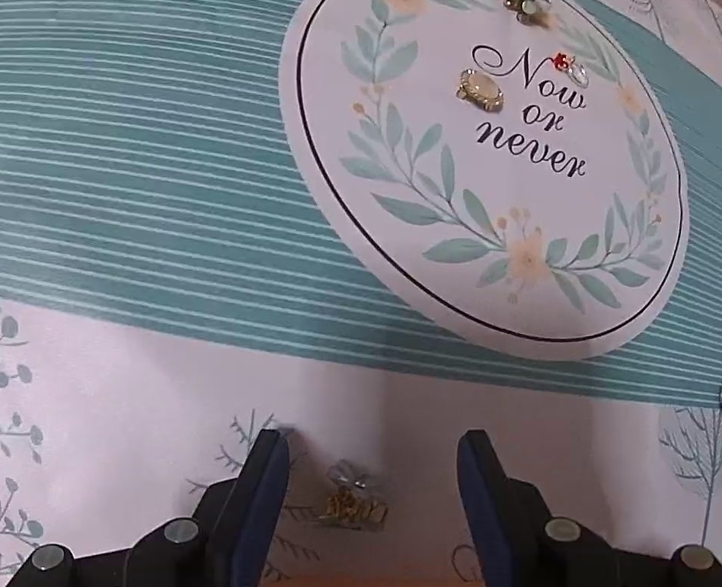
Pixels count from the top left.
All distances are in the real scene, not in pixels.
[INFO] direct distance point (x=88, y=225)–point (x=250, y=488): 9 centimeters.
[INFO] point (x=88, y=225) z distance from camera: 13 centimeters.
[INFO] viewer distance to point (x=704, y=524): 17 centimeters.
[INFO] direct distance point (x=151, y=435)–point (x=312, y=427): 5 centimeters.
